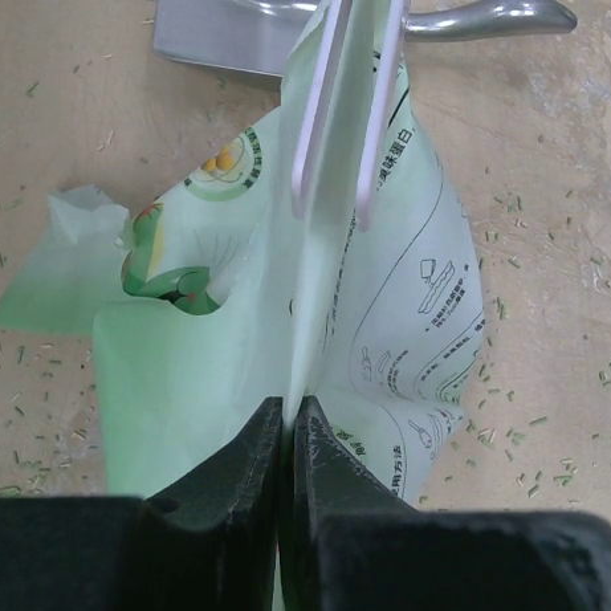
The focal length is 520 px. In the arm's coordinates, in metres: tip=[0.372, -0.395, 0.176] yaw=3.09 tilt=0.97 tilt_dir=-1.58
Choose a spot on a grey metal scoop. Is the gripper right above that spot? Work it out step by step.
Grey metal scoop: pixel (247, 36)
Going straight down, the gripper lands at: (318, 400)
Gap right in the image ≈ -0.042 m
Gap up in the image ≈ 0.215 m
Image right, in the arm's axes = (cos(yaw), sin(yaw)) = (cos(3.09), sin(3.09)) = (-0.999, 0.052)
Image up, in the arm's axes = (-sin(yaw), cos(yaw)) = (-0.052, -0.999)
Move = gap right · image right + gap up · image up = -0.042 · (-0.999, 0.052) + 0.215 · (-0.052, -0.999) = (0.031, -0.217) m
Target = tip + move = (0.372, -0.395) + (0.031, -0.217) = (0.403, -0.612) m
Distance to move = √(0.031² + (-0.217)²) = 0.219 m
Lined up (within 0.02 m)? 0.219 ≥ 0.02, so no
